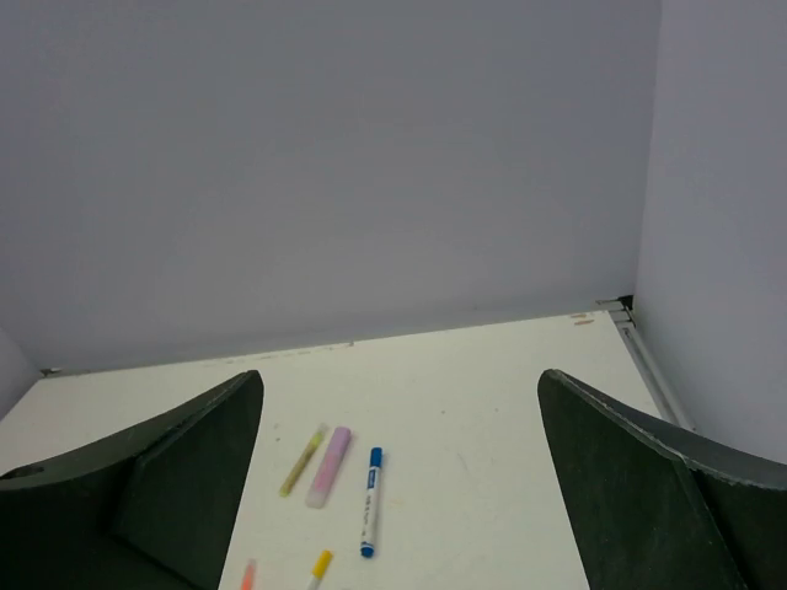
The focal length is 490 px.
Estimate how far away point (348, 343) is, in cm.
87.5
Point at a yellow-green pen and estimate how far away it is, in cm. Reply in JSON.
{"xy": [317, 436], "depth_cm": 70.3}
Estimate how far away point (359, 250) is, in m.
0.808
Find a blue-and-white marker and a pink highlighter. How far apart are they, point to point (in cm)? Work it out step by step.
Blue-and-white marker: pixel (375, 461), depth ≈ 64.1 cm
Pink highlighter: pixel (335, 454), depth ≈ 65.8 cm
Offset in the image plane ≈ 5.6 cm
Depth offset = 65.8 − 64.1 = 1.7 cm
Straight-line distance = √(offset in the image plane² + depth offset²) = √(5.6² + 1.7²) = 5.9 cm
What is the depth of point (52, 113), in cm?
69.3
